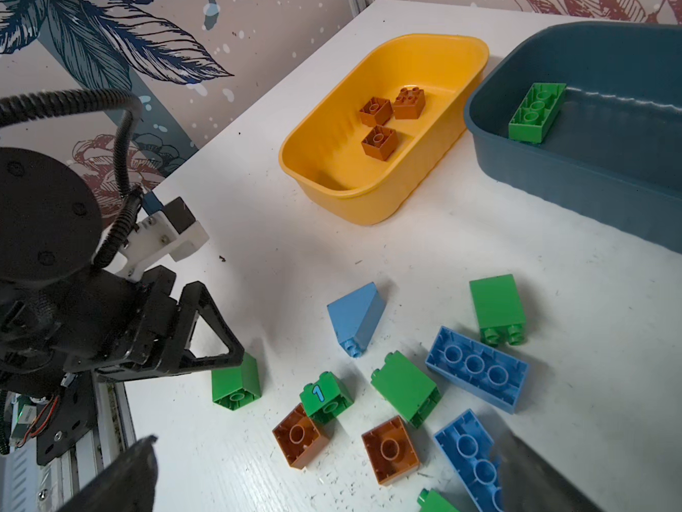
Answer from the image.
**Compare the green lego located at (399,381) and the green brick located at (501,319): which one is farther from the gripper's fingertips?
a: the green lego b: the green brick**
b: the green brick

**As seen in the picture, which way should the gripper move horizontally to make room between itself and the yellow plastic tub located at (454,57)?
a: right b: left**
b: left

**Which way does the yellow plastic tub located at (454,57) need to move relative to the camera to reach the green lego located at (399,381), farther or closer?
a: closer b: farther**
a: closer

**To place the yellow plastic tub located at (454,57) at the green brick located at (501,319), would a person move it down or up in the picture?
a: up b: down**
b: down

